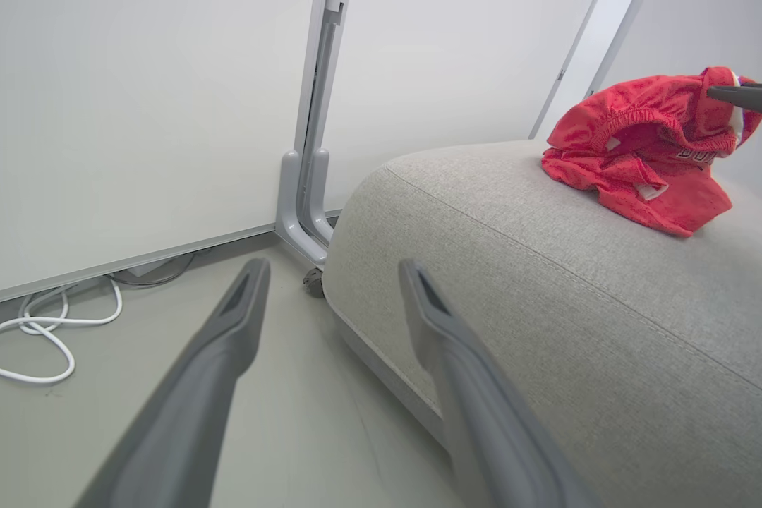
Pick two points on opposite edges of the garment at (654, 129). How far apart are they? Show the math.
Physical size ≈ 14.9 cm
Opposite edges: (624, 216), (673, 76)
Apparent size = √((673 − 624)² + (216 − 76)²) = 148 px
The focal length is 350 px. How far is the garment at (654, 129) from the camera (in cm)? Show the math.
Depth = focal length × physical size / apparent size = 350 × 14.9 / 148 = 35.2 cm
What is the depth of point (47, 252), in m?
0.485
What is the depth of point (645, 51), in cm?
105.8
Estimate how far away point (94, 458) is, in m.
0.394
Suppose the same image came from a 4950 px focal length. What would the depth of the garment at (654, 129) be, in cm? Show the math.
Depth = focal length × physical size / apparent size = 4950 × 14.9 / 148 = 498.3 cm
